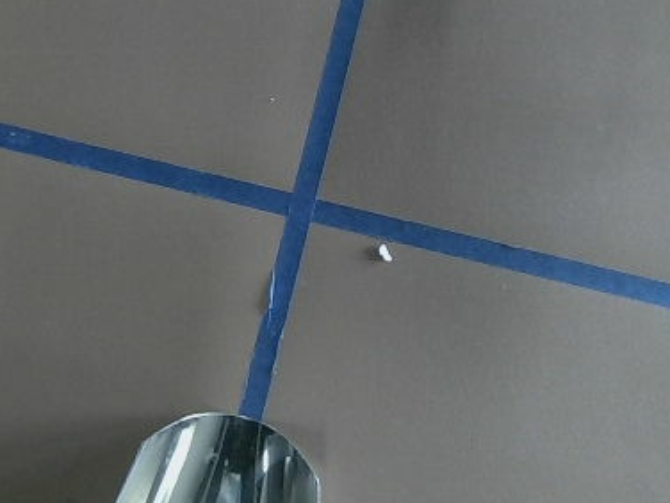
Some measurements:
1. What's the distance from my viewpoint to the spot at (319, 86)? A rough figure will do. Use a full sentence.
The depth of the spot at (319, 86) is 35 cm.
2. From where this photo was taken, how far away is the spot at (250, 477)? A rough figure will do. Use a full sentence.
The spot at (250, 477) sits 33 cm from the camera.
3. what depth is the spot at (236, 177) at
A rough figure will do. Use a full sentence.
The z-distance from the camera to the spot at (236, 177) is 34 cm.
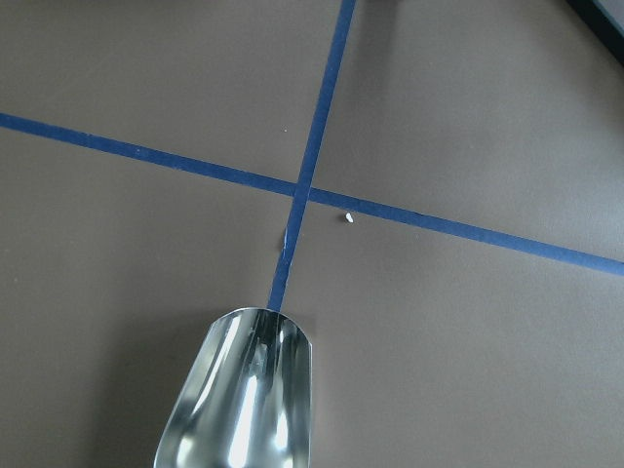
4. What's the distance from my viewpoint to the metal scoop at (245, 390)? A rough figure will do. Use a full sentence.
The depth of the metal scoop at (245, 390) is 30 cm.
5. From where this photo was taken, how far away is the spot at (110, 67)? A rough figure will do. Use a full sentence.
The spot at (110, 67) sits 33 cm from the camera.
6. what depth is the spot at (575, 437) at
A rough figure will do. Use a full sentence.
The z-distance from the camera to the spot at (575, 437) is 33 cm.
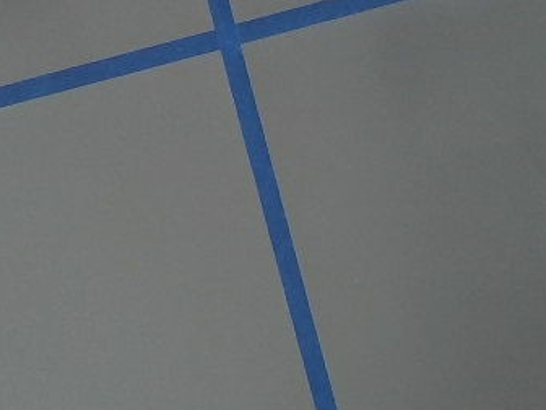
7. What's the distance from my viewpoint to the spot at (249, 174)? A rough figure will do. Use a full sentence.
The depth of the spot at (249, 174) is 36 cm.
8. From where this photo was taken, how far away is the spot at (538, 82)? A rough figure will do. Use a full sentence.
The spot at (538, 82) sits 37 cm from the camera.
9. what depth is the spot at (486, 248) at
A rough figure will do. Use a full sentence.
The z-distance from the camera to the spot at (486, 248) is 37 cm.
